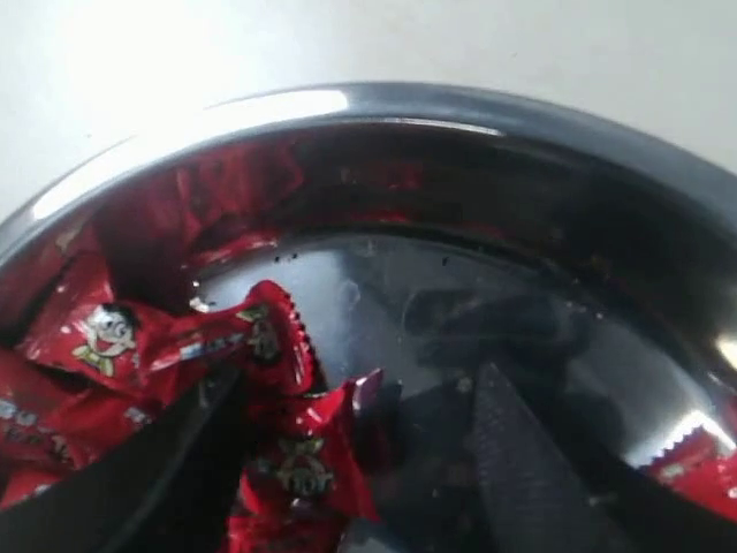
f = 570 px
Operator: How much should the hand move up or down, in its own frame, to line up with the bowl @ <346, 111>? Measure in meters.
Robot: 0.06m up.
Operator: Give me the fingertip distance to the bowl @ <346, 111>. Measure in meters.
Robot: Approximately 0.06m.
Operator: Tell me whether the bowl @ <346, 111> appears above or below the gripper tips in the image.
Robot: Above.
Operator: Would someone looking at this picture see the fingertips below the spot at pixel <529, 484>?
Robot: No.
